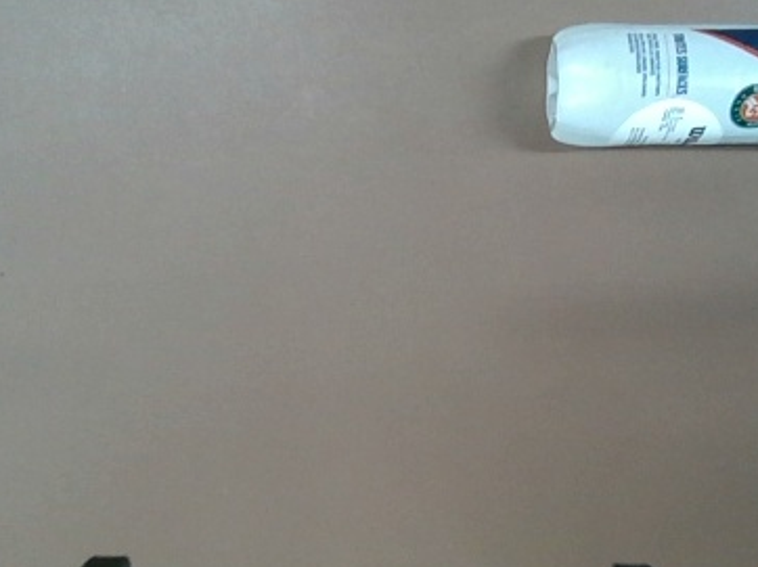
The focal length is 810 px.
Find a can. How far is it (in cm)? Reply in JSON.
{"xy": [629, 84], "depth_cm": 48.0}
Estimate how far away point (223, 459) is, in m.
0.631
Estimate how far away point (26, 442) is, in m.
0.631
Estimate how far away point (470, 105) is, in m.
0.557
